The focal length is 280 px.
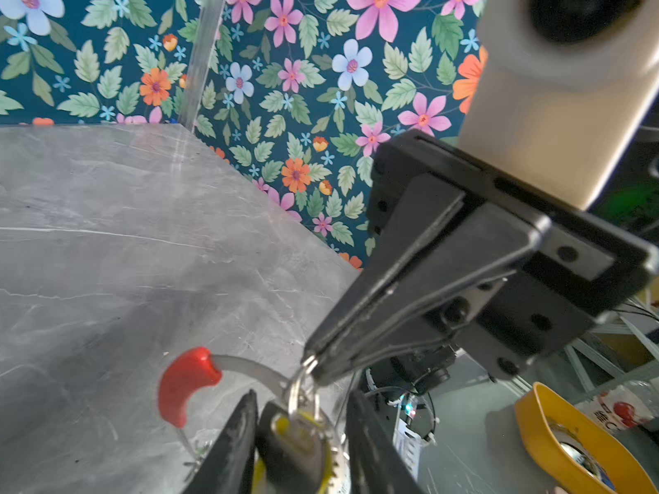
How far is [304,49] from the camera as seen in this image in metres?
0.632

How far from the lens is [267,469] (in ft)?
0.259

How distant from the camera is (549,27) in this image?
0.069 m

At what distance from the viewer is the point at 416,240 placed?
0.328 feet

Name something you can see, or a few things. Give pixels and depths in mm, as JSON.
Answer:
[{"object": "white mount", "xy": [545, 107], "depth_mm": 94}]

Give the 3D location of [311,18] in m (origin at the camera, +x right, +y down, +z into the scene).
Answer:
(-0.043, -0.467, 0.606)

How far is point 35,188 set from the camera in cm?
37.6

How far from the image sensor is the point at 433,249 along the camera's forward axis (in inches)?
3.81

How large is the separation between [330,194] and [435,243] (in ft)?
2.106

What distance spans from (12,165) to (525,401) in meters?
0.997

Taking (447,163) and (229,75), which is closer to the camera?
(447,163)

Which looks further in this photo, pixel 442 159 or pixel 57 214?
pixel 57 214

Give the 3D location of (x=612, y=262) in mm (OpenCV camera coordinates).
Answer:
(92, 5, 100)

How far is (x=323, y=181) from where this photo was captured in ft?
2.385

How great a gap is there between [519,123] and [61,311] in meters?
0.435

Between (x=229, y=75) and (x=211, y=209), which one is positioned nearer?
(x=211, y=209)

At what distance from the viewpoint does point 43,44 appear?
43.5 cm

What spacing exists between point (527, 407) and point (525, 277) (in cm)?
63.3
